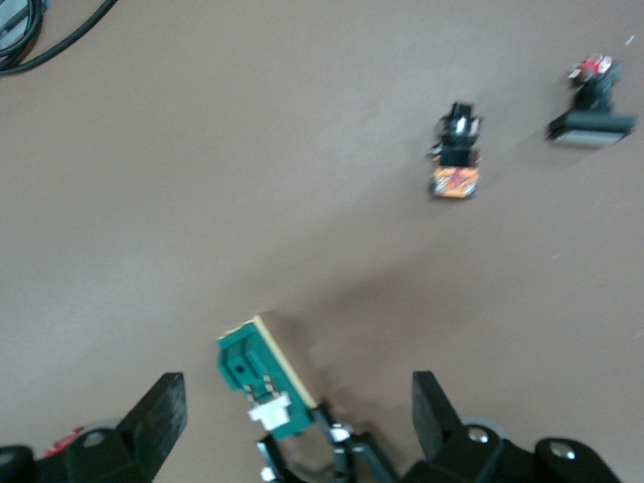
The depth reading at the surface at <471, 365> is 14.6 inches.
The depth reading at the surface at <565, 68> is 12.5 inches.
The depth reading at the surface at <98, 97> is 15.0 inches.
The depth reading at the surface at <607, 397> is 14.0 inches.
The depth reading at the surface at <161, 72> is 14.5 inches.
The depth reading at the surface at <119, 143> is 15.1 inches.
